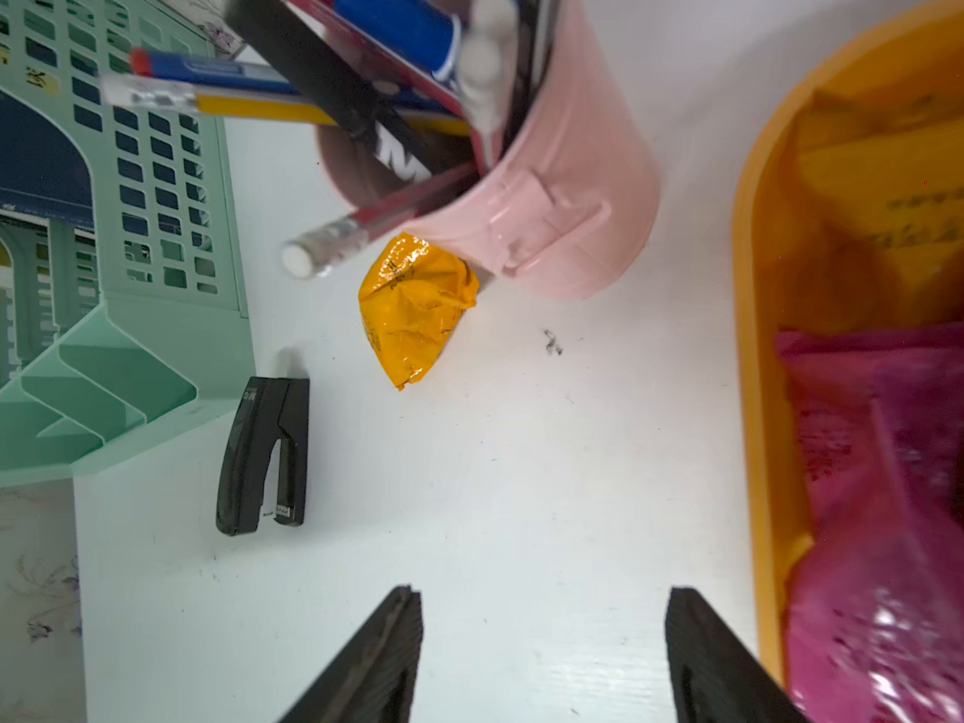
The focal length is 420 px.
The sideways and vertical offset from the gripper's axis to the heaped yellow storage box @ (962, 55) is 0.113 metres right and 0.109 metres up.
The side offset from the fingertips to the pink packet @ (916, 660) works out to 0.092 metres right.
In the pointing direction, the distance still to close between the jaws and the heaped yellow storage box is 0.073 metres.
